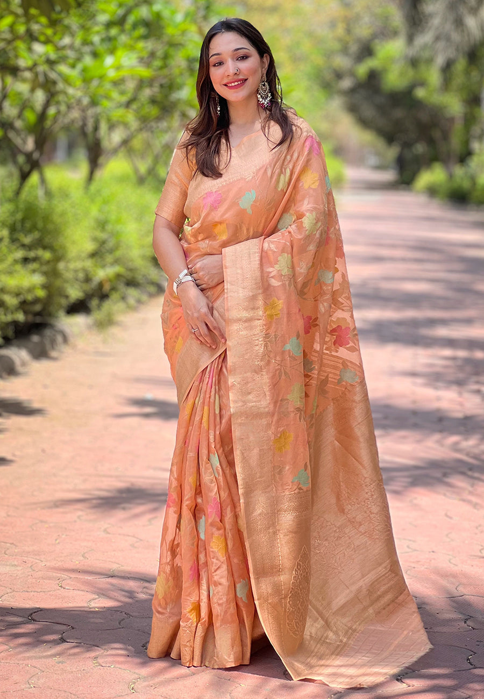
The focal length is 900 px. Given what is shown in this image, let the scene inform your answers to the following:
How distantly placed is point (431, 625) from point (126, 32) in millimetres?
8667

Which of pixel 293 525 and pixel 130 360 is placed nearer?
pixel 293 525

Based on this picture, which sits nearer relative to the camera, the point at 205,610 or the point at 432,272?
the point at 205,610

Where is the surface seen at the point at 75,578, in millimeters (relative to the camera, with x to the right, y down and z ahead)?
(-649, 894, 3506)

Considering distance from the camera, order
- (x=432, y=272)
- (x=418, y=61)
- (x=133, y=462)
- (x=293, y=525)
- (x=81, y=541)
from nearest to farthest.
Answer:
(x=293, y=525), (x=81, y=541), (x=133, y=462), (x=432, y=272), (x=418, y=61)

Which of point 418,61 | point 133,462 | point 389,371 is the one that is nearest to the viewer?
point 133,462

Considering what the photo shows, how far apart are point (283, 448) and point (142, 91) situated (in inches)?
376

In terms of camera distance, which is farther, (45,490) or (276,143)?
(45,490)

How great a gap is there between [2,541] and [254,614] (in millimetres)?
1568

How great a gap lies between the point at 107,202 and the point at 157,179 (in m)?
6.72

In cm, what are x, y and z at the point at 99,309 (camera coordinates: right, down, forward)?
(-155, -43, 977)

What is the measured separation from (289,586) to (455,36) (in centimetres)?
2255

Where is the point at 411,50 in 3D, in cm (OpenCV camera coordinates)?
(460, -811, 2439)

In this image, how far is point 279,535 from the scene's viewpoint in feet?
8.75

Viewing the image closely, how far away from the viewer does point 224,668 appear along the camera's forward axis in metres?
2.73

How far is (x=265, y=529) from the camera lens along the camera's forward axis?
8.70 feet

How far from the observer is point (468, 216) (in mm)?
29266

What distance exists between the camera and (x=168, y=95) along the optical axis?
1174 centimetres

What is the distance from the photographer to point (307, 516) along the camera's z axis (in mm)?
2725

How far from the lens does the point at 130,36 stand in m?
10.1

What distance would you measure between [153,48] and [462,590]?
24.8ft

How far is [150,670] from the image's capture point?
276 cm

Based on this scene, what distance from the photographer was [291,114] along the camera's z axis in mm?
2818
